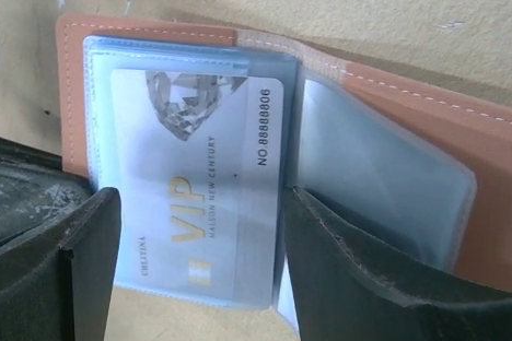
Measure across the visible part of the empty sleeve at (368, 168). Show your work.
Physical span ≈ 5.0 cm
Edge pixels: (299, 124), (463, 229)
Span in pixels = √((463 - 299)² + (229 - 124)²) = 195 px
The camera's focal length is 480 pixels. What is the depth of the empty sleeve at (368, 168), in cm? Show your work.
Depth = focal length · physical span / span in pixels = 480 · 5.0 / 195 = 12.3 cm
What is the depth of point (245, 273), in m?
0.162
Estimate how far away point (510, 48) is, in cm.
10.6
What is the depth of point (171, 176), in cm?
15.4
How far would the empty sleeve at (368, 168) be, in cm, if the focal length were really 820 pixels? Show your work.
Depth = focal length · physical span / span in pixels = 820 · 5.0 / 195 = 21.0 cm
